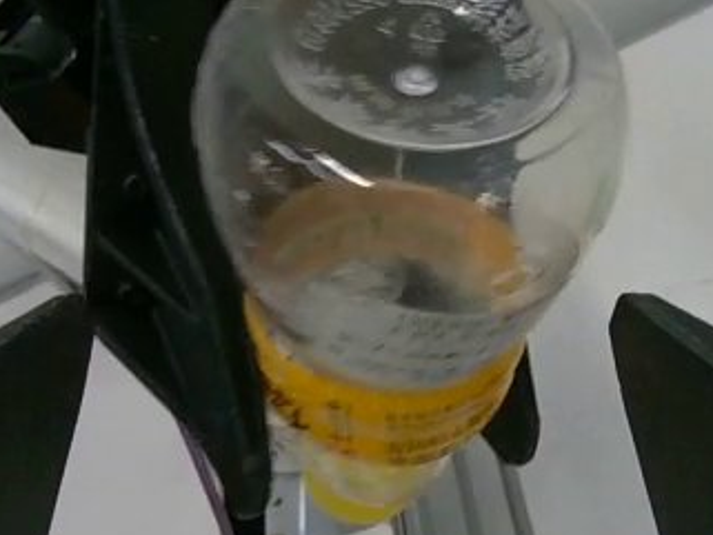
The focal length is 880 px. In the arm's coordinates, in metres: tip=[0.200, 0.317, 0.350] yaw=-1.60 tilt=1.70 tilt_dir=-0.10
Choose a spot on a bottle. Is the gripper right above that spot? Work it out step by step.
Bottle: at (405, 198)
Where the gripper would land: below the picture
Offset right in the picture ≈ 0.023 m
Offset up in the picture ≈ -0.009 m (measured parallel to the ground, though from here the point appears above the landing spot)
Picture right, in the arm's axes = (cos(yaw), sin(yaw)) = (cos(-1.60), sin(-1.60)) = (-0.029, -1.000)
Picture up, in the arm's axes = (-sin(yaw), cos(yaw)) = (1.000, -0.029)
Move = offset right · picture right + offset up · picture up = 0.023 · (-0.029, -1.000) + (-0.009) · (1.000, -0.029) = (-0.010, -0.023) m
New position = tip + move = (0.200, 0.317) + (-0.010, -0.023) = (0.190, 0.294) m
Distance to move = √((-0.010)² + (-0.023)²) = 0.025 m
Lined up (within 0.02 m)? 0.025 ≥ 0.02, so no
